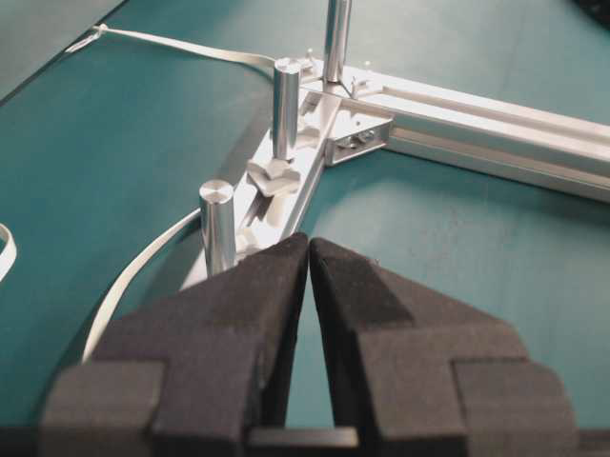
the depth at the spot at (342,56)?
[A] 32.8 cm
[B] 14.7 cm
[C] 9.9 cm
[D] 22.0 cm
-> [A] 32.8 cm
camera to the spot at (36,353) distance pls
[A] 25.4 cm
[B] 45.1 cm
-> [A] 25.4 cm
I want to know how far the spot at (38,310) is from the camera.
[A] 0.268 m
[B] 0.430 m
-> [A] 0.268 m
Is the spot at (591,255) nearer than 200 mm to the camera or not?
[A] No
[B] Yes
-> [A] No
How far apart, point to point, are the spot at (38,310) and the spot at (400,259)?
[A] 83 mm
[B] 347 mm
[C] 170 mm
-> [C] 170 mm
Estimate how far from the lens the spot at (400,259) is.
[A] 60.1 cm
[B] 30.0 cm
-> [B] 30.0 cm
